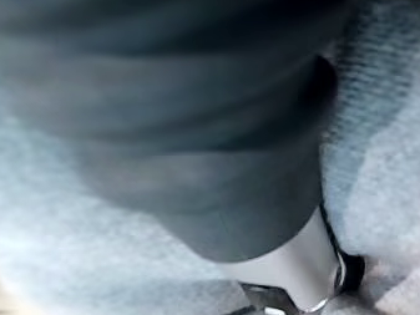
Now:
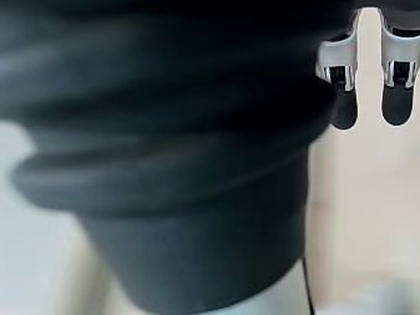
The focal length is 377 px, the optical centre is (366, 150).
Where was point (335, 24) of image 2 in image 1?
on the gripper
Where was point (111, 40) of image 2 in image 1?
on the gripper
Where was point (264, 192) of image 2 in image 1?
on the gripper
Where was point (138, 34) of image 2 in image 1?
on the gripper
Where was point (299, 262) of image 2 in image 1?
on the gripper
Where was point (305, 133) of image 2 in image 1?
on the gripper
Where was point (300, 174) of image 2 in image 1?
on the gripper
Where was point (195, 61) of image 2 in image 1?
on the gripper
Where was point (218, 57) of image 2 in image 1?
on the gripper
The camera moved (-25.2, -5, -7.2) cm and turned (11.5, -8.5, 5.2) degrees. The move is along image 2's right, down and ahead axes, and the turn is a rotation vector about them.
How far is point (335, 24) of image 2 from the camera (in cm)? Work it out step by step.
Same point in image 1: it moves with the camera, so can't triangulate
Depth by eye ≈ 5.8 cm
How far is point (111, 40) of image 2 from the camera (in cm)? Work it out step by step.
Same point in image 1: it moves with the camera, so can't triangulate
Depth by eye ≈ 4.3 cm
